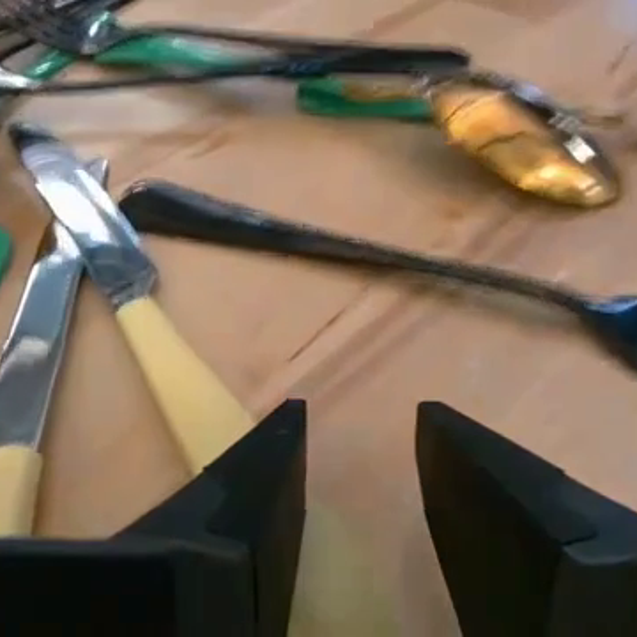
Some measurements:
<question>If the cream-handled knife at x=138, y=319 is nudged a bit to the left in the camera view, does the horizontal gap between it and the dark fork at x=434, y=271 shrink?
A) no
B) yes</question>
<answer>A</answer>
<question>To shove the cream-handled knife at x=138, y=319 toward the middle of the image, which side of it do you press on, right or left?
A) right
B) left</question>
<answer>B</answer>
